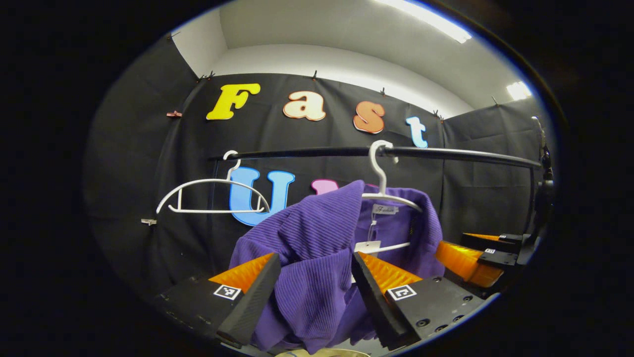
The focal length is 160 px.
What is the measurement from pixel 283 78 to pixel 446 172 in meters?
1.29

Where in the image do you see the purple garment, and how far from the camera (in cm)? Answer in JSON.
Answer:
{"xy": [317, 248], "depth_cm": 16.3}

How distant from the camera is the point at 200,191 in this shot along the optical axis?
676mm

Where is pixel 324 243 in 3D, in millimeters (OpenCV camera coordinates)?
(8, 78, 165)

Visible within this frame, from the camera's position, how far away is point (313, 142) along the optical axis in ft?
2.58

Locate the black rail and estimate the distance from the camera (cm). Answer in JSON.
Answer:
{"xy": [446, 152], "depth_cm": 17.5}

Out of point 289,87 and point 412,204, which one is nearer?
point 412,204

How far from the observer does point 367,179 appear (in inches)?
30.94

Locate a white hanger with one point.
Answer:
(382,189)

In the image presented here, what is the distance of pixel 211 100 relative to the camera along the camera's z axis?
73.6 cm

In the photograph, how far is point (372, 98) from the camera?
34.62 inches

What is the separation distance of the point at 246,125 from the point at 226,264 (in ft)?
2.81

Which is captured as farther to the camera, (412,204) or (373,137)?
(373,137)

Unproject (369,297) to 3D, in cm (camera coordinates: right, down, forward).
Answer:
(3.4, 8.5, 7.2)

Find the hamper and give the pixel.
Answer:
(322, 349)

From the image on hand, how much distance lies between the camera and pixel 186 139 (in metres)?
0.69

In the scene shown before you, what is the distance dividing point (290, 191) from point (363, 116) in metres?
0.64

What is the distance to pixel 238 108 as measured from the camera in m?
0.75

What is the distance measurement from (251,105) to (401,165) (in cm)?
94.9

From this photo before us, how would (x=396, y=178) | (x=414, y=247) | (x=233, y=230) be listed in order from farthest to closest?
(x=396, y=178) > (x=233, y=230) > (x=414, y=247)

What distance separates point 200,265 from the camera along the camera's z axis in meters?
0.61
